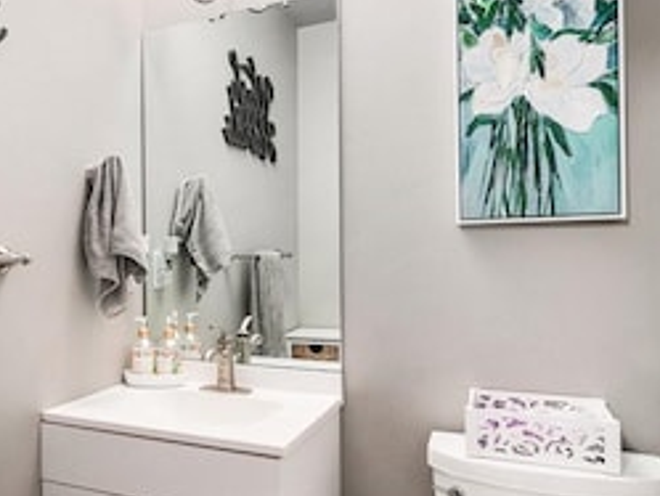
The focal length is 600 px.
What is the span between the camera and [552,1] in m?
1.57

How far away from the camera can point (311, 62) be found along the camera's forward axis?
5.81 ft

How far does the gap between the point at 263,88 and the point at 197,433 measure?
1036mm

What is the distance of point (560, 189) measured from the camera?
1561mm

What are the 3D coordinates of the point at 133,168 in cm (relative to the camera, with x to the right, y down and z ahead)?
(-65, -25, 184)

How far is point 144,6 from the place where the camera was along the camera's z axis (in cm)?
191

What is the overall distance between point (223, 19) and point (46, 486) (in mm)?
1425

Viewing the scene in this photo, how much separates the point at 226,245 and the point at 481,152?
75 centimetres

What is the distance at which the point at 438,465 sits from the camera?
1.46 meters

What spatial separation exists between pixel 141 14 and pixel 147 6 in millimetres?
31

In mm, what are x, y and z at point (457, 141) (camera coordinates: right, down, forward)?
(281, -263, 1641)

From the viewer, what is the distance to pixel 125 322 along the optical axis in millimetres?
1788

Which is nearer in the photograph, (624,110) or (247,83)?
(624,110)

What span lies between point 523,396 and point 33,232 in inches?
49.3

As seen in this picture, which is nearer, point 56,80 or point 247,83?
point 56,80

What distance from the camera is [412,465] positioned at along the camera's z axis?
1.65 m

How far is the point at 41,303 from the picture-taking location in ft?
4.64

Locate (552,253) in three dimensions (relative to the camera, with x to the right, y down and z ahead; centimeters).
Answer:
(49, 2, 159)

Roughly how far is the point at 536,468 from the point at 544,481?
0.11 ft

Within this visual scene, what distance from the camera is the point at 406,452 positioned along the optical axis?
166cm
